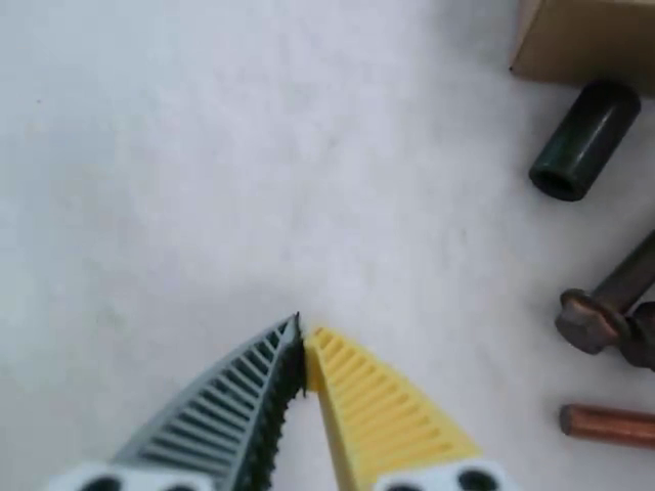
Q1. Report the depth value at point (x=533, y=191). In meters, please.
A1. 0.160 m.

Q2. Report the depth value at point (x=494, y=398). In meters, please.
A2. 0.144 m.

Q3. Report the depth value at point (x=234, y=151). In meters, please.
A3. 0.174 m.

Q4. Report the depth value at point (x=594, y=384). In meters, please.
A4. 0.143 m.

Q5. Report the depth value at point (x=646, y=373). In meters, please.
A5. 0.142 m.

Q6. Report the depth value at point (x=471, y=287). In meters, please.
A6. 0.153 m.

